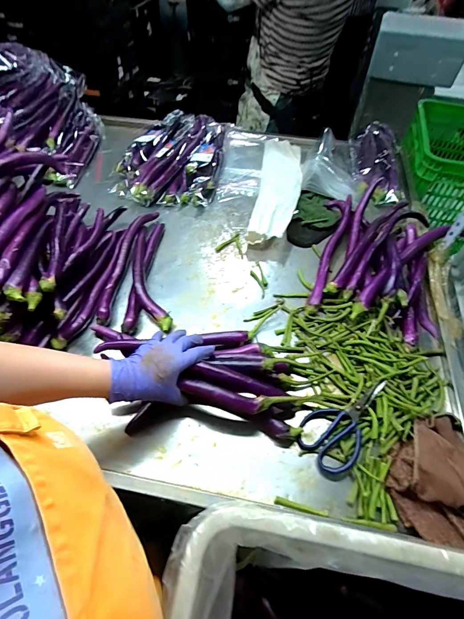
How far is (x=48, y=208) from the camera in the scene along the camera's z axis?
0.768 metres

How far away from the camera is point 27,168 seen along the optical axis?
0.686m

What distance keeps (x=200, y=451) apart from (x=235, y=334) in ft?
0.711

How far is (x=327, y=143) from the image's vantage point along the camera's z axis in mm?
1068

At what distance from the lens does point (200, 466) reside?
1.682 ft

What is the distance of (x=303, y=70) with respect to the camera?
3.794 feet

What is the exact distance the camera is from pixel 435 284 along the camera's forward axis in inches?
29.20

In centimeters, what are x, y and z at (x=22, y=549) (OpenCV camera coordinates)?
(-12.3, 14.1, 18.9)

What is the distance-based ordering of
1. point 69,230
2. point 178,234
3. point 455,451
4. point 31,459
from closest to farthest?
point 31,459, point 455,451, point 69,230, point 178,234

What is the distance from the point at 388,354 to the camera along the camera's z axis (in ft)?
1.948

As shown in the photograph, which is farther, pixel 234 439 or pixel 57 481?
pixel 234 439

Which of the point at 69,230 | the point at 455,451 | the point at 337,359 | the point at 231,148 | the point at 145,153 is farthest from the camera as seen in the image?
the point at 231,148

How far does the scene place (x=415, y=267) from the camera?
73.5 cm

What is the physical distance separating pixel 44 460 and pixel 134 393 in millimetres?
222

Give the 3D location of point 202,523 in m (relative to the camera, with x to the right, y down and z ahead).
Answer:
(-0.030, 0.223, 0.333)

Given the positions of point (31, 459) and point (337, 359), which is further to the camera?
point (337, 359)

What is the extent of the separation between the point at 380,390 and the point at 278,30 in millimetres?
1195

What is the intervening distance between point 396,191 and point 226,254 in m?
0.535

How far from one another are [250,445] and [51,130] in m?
1.219

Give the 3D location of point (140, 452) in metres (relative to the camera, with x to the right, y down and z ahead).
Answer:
(-0.147, 0.230, 0.516)

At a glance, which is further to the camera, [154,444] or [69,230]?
[69,230]

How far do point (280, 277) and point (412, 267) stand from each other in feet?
0.998

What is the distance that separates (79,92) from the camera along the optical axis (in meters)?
1.186
